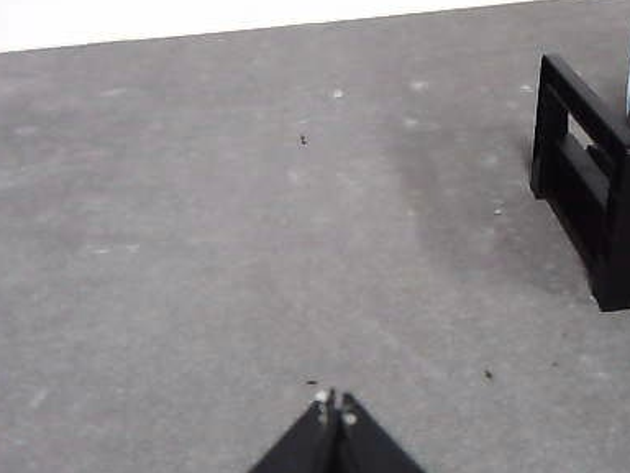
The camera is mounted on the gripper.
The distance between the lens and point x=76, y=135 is 57.5 cm.
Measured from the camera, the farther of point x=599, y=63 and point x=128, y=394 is point x=599, y=63.
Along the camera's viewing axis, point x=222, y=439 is 29.2 cm out.
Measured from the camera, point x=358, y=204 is 44.4 cm away.
